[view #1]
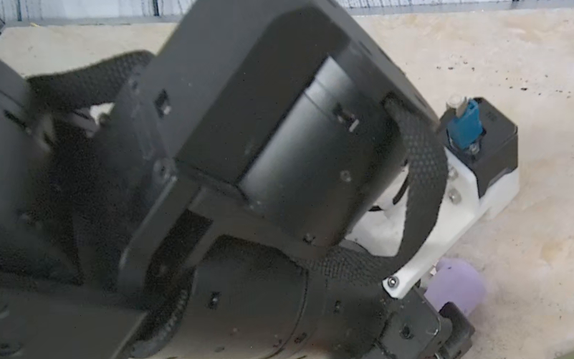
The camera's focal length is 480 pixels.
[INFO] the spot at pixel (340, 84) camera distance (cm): 13.0
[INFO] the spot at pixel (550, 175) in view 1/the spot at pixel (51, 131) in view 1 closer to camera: spot at pixel (51, 131) in view 1
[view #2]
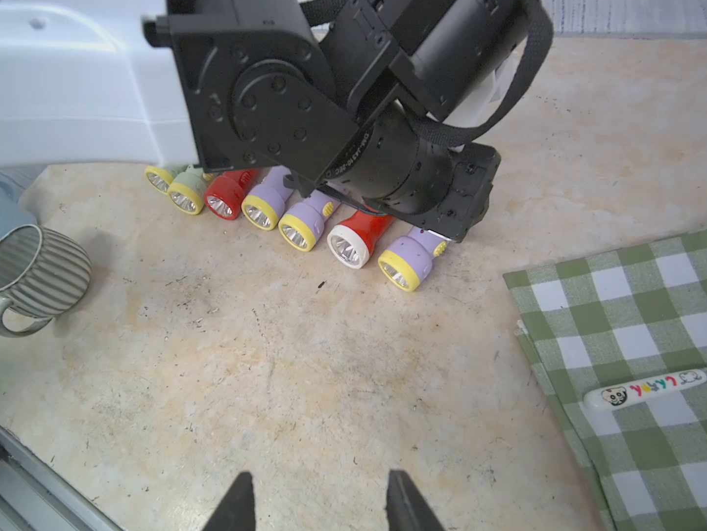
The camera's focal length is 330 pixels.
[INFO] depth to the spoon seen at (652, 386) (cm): 24.6
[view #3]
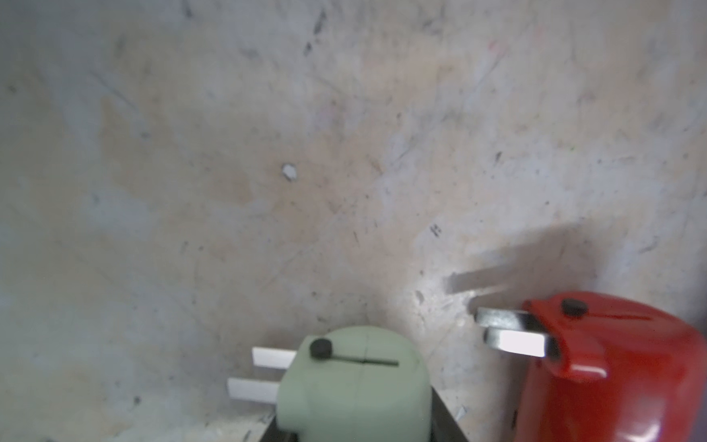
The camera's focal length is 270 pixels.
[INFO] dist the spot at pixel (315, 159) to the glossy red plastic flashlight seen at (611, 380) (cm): 9.2
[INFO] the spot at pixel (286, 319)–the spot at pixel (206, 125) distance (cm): 5.5
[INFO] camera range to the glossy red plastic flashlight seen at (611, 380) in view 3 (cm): 6.5
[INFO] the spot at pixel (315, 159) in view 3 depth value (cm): 7.3
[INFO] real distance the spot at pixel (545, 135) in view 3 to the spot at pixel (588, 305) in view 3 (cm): 4.8
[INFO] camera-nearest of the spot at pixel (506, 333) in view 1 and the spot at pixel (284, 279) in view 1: spot at pixel (284, 279) in view 1
